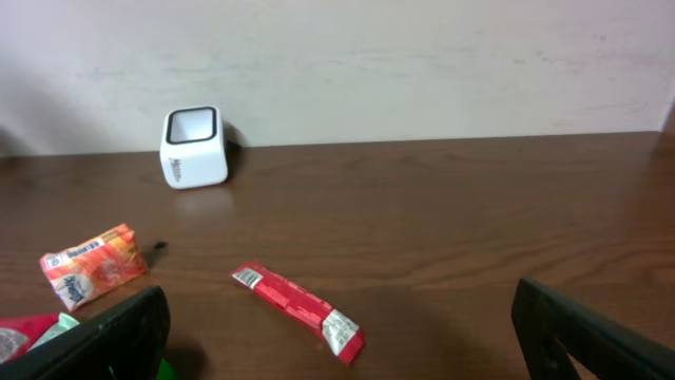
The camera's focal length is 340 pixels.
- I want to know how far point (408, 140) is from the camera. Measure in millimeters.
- 594 millimeters
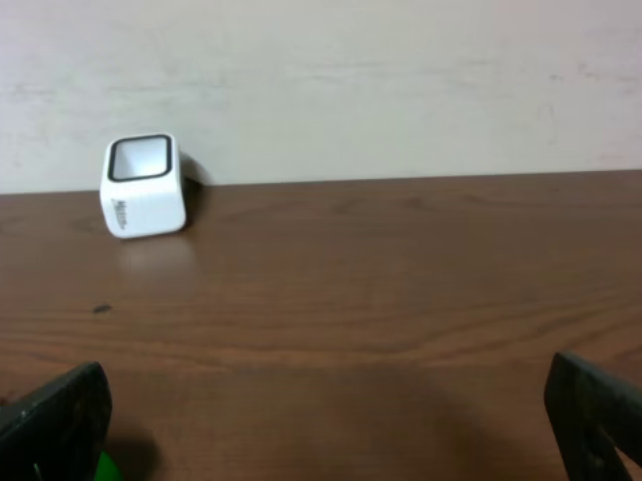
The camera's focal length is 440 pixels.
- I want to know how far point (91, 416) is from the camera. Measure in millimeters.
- 88 millimeters
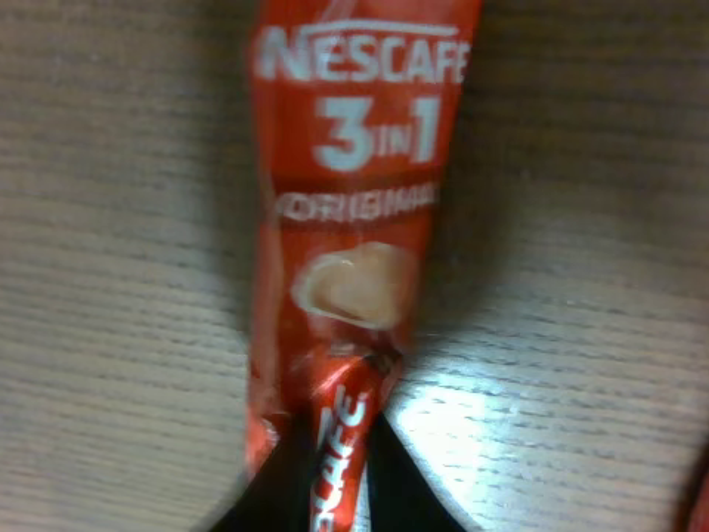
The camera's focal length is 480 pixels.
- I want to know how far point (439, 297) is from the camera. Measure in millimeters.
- 86 millimeters
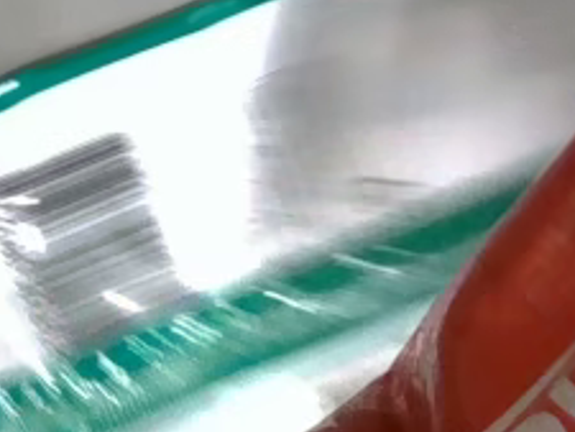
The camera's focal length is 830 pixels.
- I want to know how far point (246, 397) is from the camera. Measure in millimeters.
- 175 millimeters
